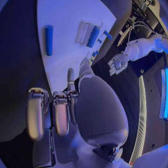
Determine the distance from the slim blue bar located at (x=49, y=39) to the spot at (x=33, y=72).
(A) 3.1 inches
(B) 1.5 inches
A
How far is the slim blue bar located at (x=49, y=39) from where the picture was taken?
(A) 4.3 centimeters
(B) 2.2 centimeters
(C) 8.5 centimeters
C
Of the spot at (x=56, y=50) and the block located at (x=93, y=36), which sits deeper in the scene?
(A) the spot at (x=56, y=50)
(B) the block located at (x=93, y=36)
B
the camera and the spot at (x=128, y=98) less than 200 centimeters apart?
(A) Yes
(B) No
A
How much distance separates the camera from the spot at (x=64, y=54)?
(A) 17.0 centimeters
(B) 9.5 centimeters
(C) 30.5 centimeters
A
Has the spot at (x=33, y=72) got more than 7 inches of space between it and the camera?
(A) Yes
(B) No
B
